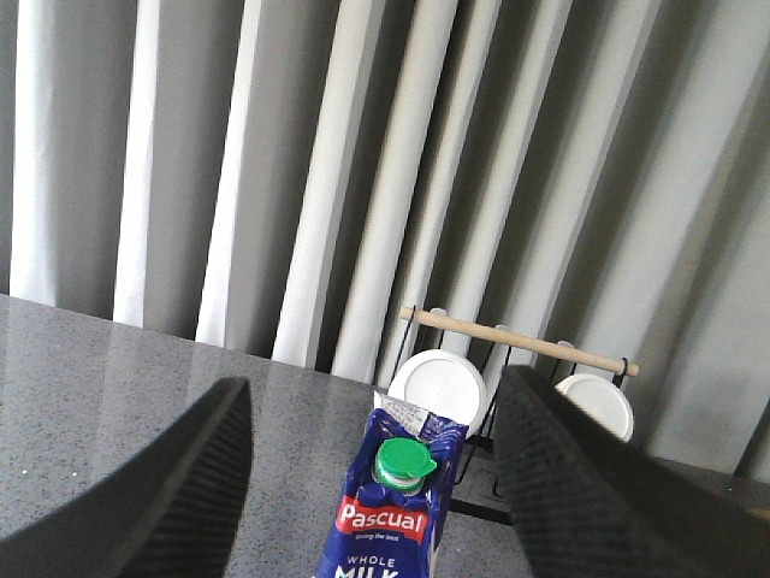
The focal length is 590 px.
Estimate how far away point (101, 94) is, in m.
0.75
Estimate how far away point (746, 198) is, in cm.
71.8
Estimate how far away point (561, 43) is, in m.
0.68
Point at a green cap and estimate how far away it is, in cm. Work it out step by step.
Location: (402, 463)
Opposite edges: (375, 464), (436, 464)
Size in pixels = 436 - 375 = 61 px
Physical size ≈ 3.5 cm
Distance = focal length * physical size / size in pixels = 590 * 3.5 / 61 = 33.9 cm
